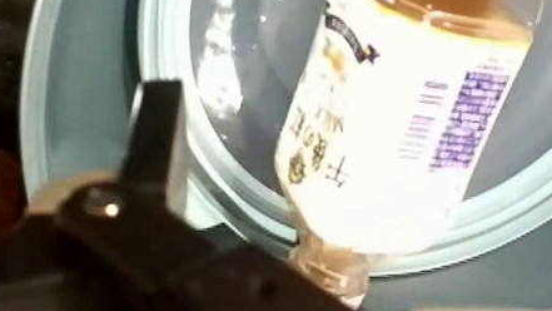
Question: Let me know the depth of the white label.
Answer: about 293mm

Question: Find the true width of the white label.
Answer: about 67mm

